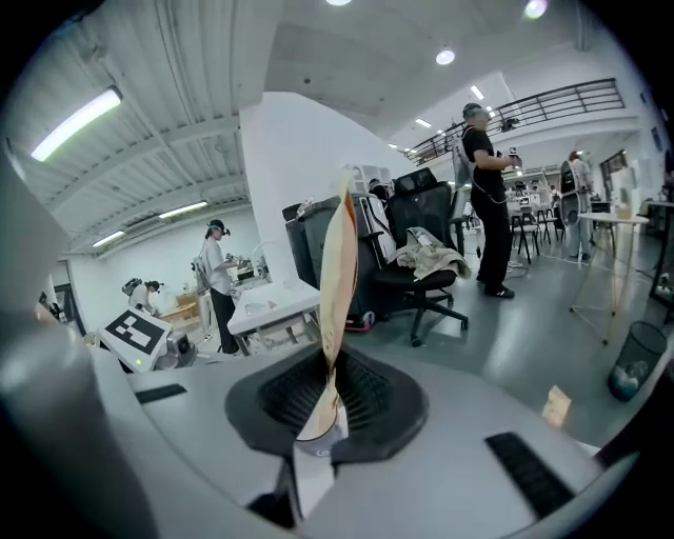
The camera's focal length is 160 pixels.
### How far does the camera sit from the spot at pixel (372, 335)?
3.6 ft.

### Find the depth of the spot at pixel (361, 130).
8.7 ft.

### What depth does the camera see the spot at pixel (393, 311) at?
4.1 ft.

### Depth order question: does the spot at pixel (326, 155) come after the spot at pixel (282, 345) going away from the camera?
Yes.

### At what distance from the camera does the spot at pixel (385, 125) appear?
14.5 ft.

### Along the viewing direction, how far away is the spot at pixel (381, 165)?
9.2 ft.

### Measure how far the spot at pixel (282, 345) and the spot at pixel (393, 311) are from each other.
3.6 ft.

